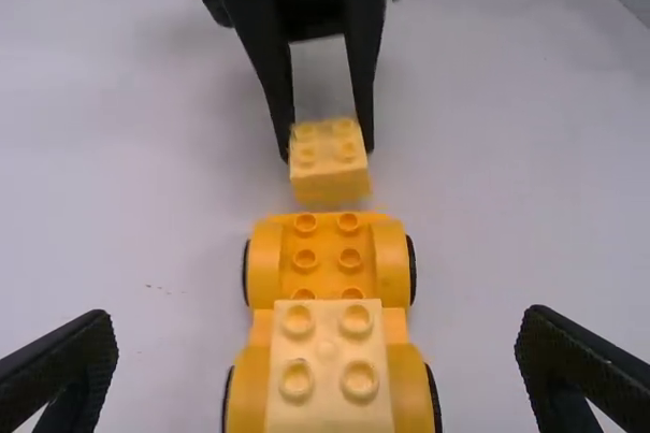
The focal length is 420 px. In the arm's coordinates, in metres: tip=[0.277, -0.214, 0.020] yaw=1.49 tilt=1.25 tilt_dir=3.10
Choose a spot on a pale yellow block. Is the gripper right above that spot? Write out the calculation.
Pale yellow block: pixel (328, 380)
Going straight down, the gripper lands at: (326, 367)
Gap right in the image ~ 0.000 m
Gap up in the image ~ -0.003 m
Image right, in the arm's axes = (cos(yaw), sin(yaw)) = (cos(1.49), sin(1.49)) = (0.081, 0.997)
Image up, in the arm's axes = (-sin(yaw), cos(yaw)) = (-0.997, 0.081)
Move = gap right * image right + gap up * image up = 0.000 * (0.081, 0.997) + (-0.003) * (-0.997, 0.081) = (0.003, 0.000) m
New position = tip + move = (0.277, -0.214) + (0.003, 0.000) = (0.280, -0.214) m
Distance to move = sqrt(0.003**2 + 0.000**2) = 0.003 m
Lined up (within 0.02 m)? 0.003 < 0.02, so yes
